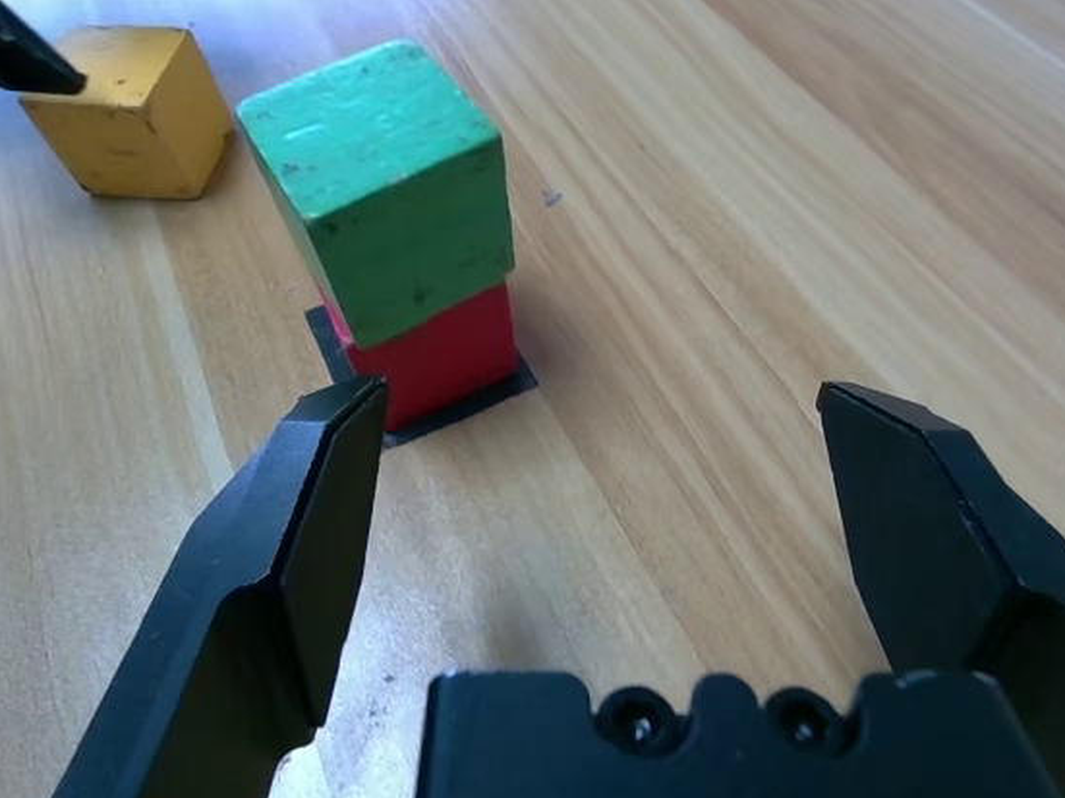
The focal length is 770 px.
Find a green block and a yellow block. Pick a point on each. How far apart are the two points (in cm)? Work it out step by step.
Green block: at (381, 161), depth ~ 13.9 cm
Yellow block: at (145, 132), depth ~ 22.7 cm
Difference in the image plane ~ 9.5 cm
Depth difference = 22.7 - 13.9 = 8.8 cm
Total distance = sqrt(difference in the image plane**2 + depth difference**2) = sqrt(9.5**2 + 8.8**2) = 12.9 cm
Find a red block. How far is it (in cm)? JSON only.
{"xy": [462, 350], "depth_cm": 18.7}
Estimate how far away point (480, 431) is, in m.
0.198
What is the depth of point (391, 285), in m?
0.154
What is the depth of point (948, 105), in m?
0.260
